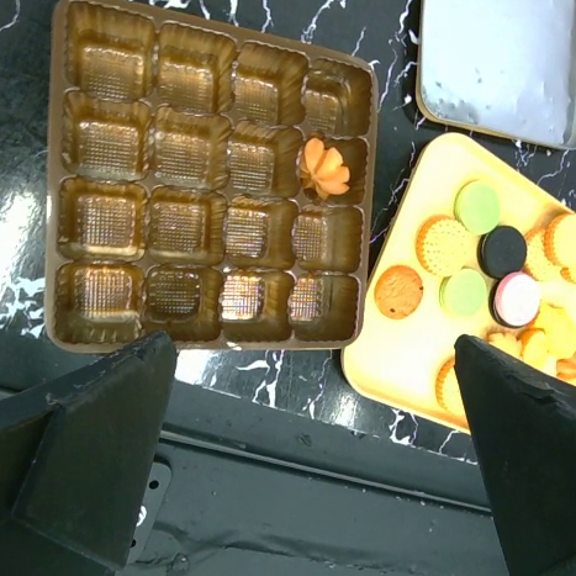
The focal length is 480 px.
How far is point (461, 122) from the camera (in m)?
0.38
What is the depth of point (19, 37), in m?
0.27
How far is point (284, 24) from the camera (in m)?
0.33
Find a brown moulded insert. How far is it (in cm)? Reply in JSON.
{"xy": [101, 215], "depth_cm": 28.9}
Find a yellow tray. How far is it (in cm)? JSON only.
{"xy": [391, 363], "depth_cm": 38.5}
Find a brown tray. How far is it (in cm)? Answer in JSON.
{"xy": [186, 231], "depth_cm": 30.8}
